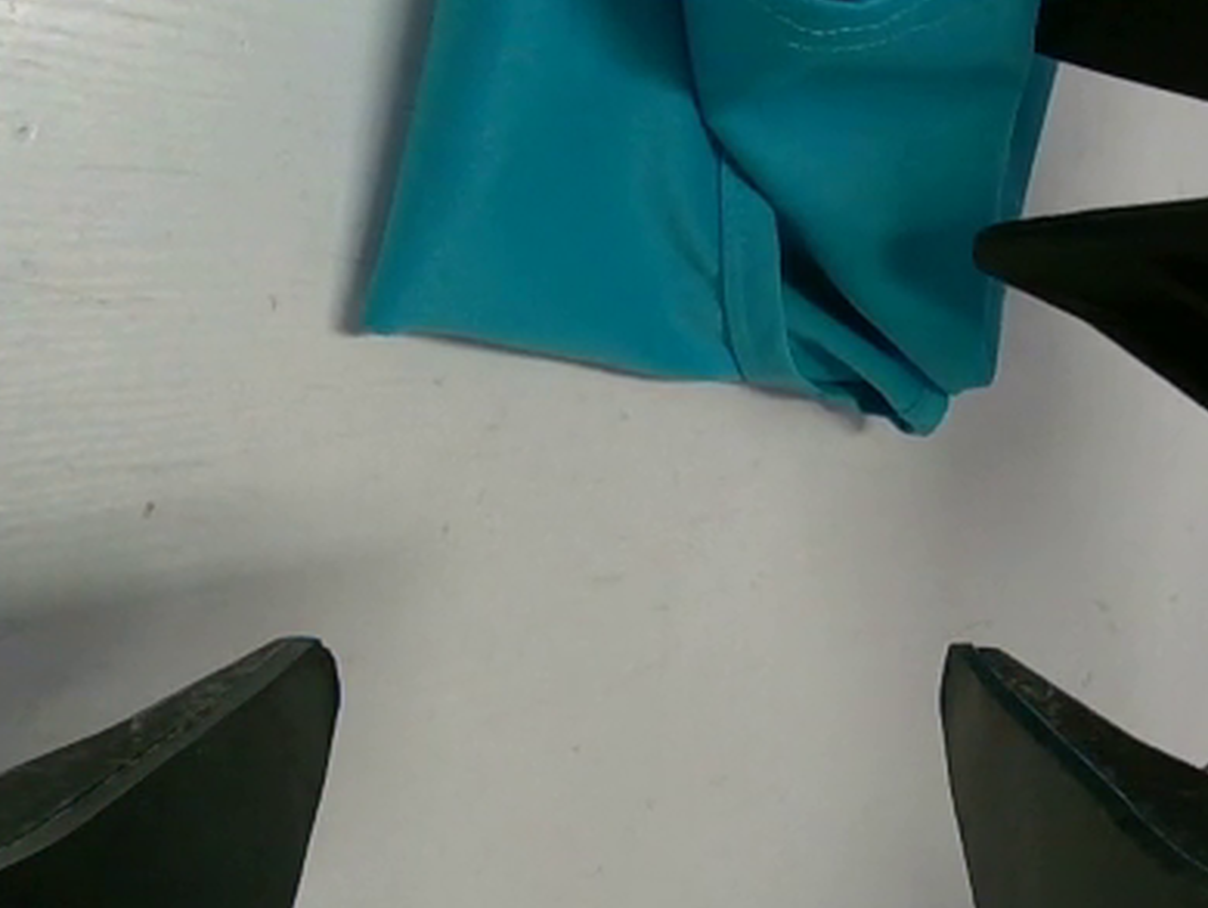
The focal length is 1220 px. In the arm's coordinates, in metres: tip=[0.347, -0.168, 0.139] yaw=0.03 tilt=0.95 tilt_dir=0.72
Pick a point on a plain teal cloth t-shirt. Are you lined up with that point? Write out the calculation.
Plain teal cloth t-shirt: at (738, 88)
Where the gripper would land if it went straight down: (177, 475)
Error right in the picture ≈ 0.112 m
Error up in the picture ≈ 0.070 m
Picture right, in the arm's axes = (cos(yaw), sin(yaw)) = (cos(0.03), sin(0.03)) = (1.000, 0.030)
Picture up, in the arm's axes = (-sin(yaw), cos(yaw)) = (-0.030, 1.000)
Move = error right × picture right + error up × picture up = 0.112 × (1.000, 0.030) + 0.070 × (-0.030, 1.000) = (0.110, 0.073) m
Goal = tip + move = (0.347, -0.168) + (0.110, 0.073) = (0.457, -0.095) m
Length of the move = √(0.110² + 0.073²) = 0.132 m
Lined up (within 0.02 m)? 0.132 ≥ 0.02, so no
